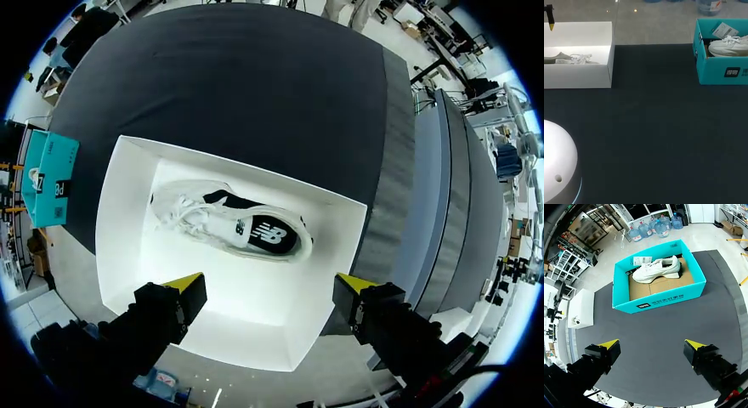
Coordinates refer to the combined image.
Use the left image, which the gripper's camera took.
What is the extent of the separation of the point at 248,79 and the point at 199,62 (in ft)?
0.512

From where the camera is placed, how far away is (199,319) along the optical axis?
0.977 ft

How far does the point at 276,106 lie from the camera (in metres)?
0.339

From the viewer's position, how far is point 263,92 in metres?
0.336

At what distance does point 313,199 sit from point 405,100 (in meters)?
0.465

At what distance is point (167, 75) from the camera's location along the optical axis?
0.316 metres

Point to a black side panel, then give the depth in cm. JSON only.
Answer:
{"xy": [241, 202], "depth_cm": 27.4}

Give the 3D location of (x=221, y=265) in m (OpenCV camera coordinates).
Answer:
(-0.099, 0.115, 0.339)

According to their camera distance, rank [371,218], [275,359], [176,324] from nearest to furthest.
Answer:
1. [176,324]
2. [275,359]
3. [371,218]

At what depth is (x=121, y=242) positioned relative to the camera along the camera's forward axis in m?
0.253

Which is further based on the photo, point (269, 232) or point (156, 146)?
point (269, 232)

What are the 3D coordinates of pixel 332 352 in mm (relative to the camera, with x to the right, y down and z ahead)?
(182, 423, 378)

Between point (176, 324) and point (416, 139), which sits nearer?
point (176, 324)

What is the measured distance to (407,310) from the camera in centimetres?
5.0

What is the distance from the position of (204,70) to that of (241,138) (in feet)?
0.737

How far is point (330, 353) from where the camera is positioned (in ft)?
1.239

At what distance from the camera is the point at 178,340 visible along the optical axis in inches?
2.45

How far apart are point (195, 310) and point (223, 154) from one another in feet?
0.994
